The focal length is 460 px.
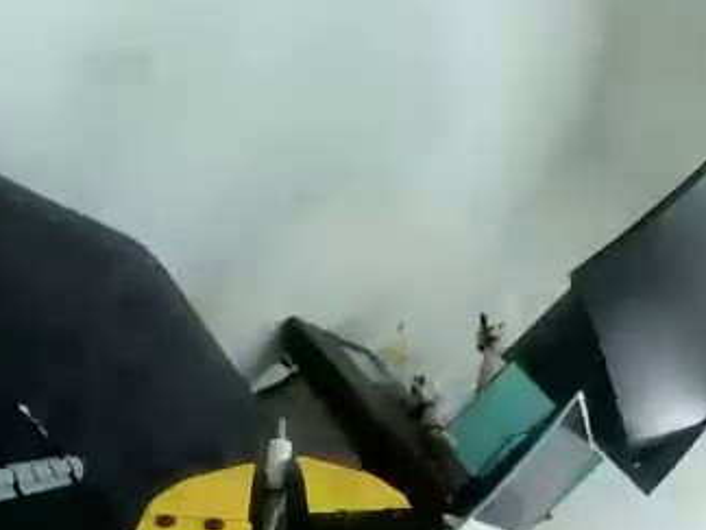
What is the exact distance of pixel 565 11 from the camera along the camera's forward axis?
1189mm

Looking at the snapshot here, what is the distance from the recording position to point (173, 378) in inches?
18.93

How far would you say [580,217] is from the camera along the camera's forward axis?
2149 millimetres

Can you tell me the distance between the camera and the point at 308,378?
135.5cm

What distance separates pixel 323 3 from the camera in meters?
0.636

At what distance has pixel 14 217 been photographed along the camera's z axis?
16.35 inches

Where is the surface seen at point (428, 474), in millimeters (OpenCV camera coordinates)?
(235, 592, 1220)

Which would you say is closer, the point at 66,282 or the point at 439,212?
the point at 66,282

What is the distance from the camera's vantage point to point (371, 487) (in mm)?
92

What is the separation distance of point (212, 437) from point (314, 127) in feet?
1.928

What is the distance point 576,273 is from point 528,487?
35.5 centimetres

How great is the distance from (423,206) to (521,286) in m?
1.059

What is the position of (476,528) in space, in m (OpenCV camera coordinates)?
(0.187, 0.360, 0.553)

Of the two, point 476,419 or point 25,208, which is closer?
point 25,208

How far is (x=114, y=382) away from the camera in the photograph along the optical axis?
37.6 centimetres

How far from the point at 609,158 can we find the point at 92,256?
2.340m

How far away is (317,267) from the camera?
1208 millimetres

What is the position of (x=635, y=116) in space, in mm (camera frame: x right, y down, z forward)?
(1358, -667, 1793)

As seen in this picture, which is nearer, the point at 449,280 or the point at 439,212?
the point at 439,212

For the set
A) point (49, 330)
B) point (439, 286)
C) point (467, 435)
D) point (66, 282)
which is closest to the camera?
point (49, 330)

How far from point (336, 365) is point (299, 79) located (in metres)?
0.870

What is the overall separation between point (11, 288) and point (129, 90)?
0.318 meters

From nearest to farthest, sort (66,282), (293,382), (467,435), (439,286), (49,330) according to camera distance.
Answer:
(49,330) < (66,282) < (467,435) < (293,382) < (439,286)
